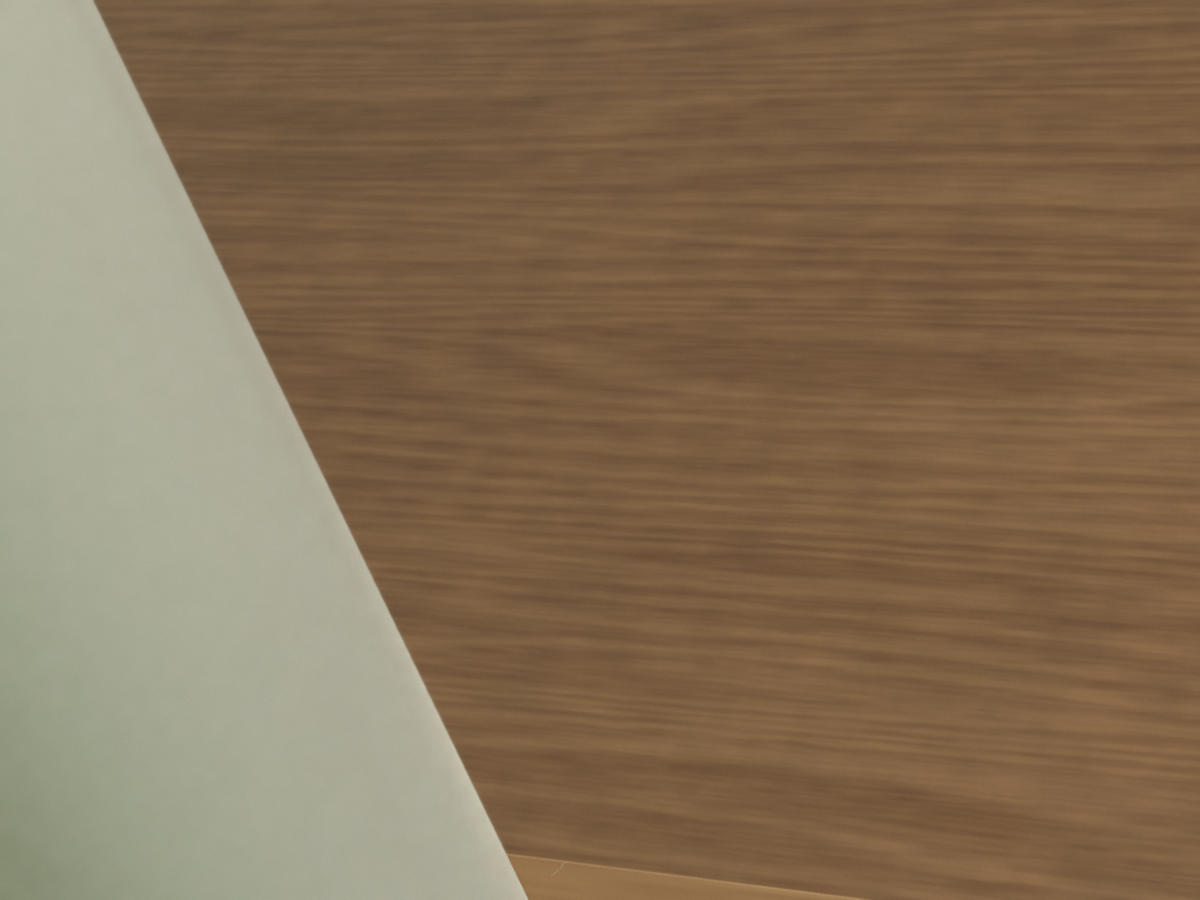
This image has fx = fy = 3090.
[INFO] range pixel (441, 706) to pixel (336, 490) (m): 0.27
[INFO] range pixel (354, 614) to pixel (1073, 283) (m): 1.94
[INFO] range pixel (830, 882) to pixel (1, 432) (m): 1.64
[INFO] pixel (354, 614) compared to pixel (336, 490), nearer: pixel (354, 614)
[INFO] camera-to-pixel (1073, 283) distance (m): 2.27
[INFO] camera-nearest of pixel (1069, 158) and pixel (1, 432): pixel (1, 432)
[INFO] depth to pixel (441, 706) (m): 2.14
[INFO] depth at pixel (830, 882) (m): 1.92
